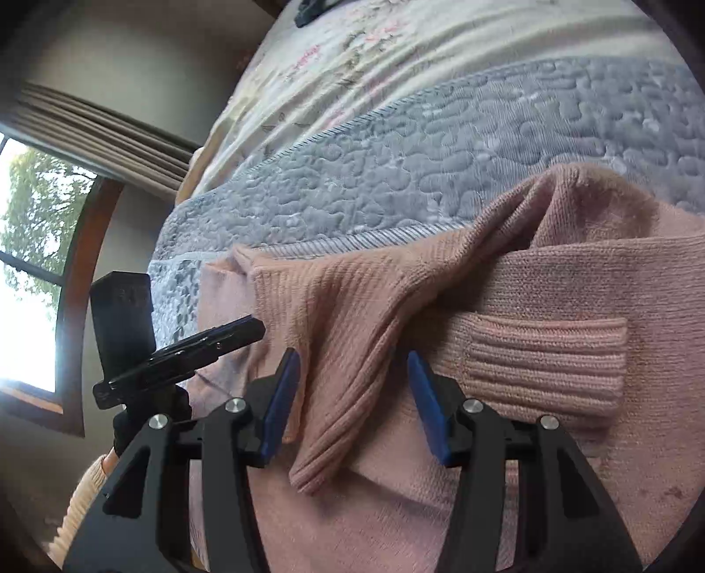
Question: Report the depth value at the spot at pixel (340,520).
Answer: 14 centimetres.

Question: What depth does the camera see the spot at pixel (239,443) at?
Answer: 6 centimetres.

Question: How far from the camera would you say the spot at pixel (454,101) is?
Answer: 18 centimetres.

